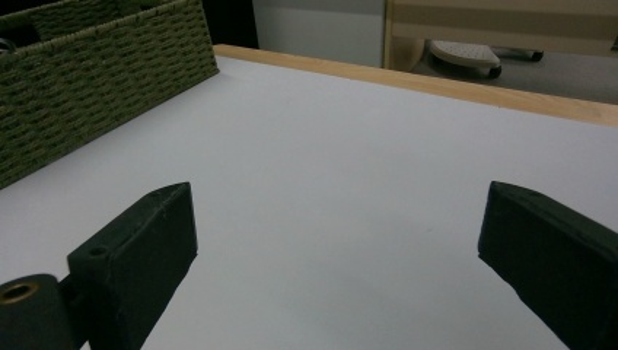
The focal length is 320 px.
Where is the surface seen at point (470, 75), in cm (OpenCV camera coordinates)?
(86.3, -53.6, 167.3)

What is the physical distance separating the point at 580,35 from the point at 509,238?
54.29 inches

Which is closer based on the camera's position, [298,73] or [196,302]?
[196,302]

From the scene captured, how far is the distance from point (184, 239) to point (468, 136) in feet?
1.075

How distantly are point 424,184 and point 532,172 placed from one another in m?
0.098

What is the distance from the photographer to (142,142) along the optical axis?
1.277 ft

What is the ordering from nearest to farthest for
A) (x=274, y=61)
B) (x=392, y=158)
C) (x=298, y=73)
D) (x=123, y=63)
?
(x=392, y=158) → (x=123, y=63) → (x=298, y=73) → (x=274, y=61)

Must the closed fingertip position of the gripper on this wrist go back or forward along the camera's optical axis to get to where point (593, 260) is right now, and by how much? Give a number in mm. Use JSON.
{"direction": "back", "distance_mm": 50}

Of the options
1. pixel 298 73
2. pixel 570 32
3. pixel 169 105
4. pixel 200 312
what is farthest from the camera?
pixel 570 32

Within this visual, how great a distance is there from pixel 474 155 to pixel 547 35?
114.0 cm

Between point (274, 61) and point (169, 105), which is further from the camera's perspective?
point (274, 61)

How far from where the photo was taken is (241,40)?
4.790ft

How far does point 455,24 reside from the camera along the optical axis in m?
1.254

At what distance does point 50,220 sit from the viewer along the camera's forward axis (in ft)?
0.980

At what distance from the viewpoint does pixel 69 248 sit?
10.64 inches

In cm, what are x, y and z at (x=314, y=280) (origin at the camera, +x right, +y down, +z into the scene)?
(0.5, 7.5, 22.7)

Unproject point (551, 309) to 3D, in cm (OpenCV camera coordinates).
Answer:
(5.6, 3.1, 7.2)

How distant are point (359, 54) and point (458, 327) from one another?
1496mm

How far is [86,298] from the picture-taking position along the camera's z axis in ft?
0.195

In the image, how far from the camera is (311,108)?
41.3 cm

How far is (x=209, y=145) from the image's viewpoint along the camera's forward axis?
371mm

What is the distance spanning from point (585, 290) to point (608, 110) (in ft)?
1.438

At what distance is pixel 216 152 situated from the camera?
0.360 meters

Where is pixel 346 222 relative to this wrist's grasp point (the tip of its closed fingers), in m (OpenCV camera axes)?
(0.023, 0.031, 0.152)

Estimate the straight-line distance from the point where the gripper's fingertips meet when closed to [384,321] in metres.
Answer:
0.128

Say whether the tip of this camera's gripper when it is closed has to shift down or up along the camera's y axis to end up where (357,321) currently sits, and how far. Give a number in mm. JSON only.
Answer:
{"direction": "down", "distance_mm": 85}

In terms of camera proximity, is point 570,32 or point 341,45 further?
point 341,45
